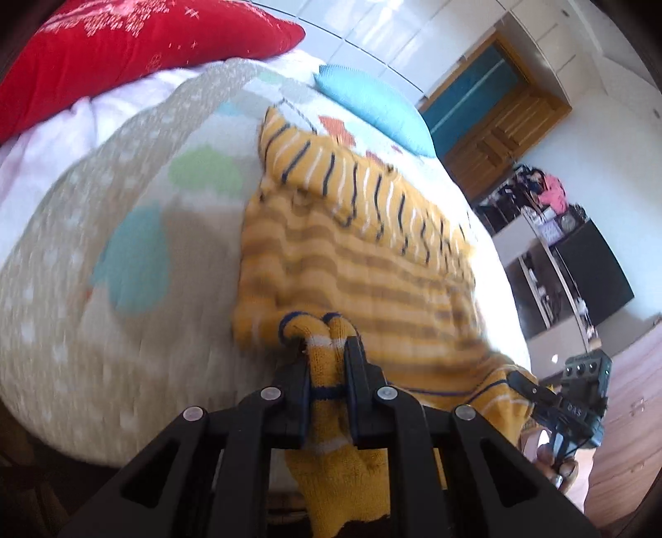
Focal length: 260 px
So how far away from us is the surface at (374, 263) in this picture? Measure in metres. 0.275 m
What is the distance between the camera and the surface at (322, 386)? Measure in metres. 0.100 m
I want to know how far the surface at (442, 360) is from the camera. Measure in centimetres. 24.8 cm
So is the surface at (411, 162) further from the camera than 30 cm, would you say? yes
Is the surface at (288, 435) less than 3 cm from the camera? no
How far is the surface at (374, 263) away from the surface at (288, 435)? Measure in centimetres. 22.9 cm
